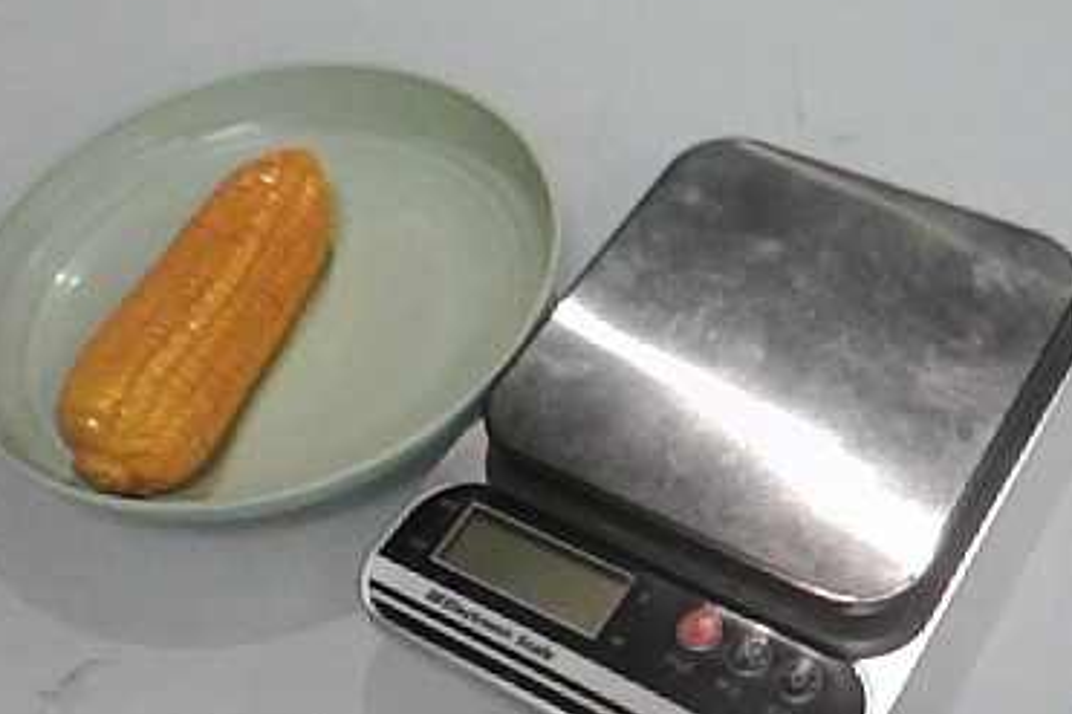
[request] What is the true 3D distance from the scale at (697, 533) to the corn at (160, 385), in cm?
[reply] 16.5 centimetres
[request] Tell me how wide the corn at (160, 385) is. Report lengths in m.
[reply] 0.044 metres
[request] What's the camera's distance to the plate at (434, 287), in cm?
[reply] 47.8 centimetres
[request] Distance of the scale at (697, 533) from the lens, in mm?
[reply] 371 millimetres
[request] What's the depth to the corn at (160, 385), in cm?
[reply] 41.3 centimetres
